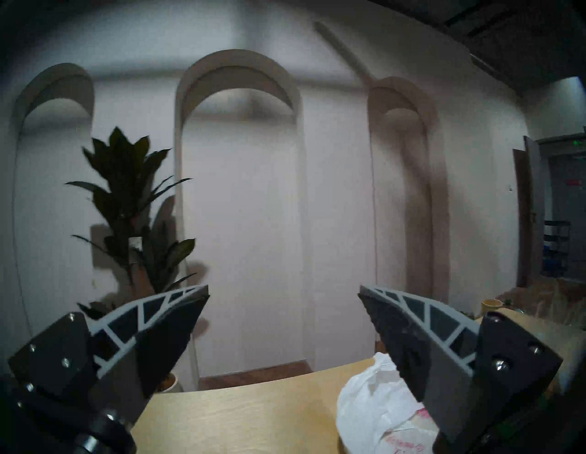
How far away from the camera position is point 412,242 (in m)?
1.898

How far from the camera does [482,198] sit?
6.287 feet

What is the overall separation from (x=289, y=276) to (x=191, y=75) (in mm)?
1512

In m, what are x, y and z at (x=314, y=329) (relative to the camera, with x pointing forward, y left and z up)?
(1.461, -0.170, -0.700)

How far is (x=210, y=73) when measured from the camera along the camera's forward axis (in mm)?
1436

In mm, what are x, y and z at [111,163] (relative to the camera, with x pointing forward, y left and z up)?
(849, 762, 264)

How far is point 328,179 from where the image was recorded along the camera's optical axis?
1.472 metres

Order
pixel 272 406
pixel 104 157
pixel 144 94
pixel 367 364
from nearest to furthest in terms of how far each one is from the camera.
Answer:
pixel 272 406, pixel 367 364, pixel 104 157, pixel 144 94

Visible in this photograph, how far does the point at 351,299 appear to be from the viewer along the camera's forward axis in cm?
152.8

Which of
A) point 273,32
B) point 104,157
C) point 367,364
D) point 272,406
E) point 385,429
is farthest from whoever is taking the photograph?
point 273,32

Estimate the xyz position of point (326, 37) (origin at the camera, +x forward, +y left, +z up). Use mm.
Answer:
(1467, -275, 1394)

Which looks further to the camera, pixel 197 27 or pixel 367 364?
pixel 197 27

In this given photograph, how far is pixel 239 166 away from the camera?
1.506 metres

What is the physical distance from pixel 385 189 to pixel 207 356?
1.872 metres

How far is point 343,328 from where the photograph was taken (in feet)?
4.976

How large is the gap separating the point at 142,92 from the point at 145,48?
1.074 feet

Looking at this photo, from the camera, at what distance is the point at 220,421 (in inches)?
13.01

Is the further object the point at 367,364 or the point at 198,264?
the point at 198,264

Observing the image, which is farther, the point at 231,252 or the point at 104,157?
the point at 231,252

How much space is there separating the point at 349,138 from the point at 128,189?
1353 millimetres

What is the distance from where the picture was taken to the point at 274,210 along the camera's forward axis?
157.1 cm

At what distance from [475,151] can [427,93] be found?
2.510ft

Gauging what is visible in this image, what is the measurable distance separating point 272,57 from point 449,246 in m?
2.013
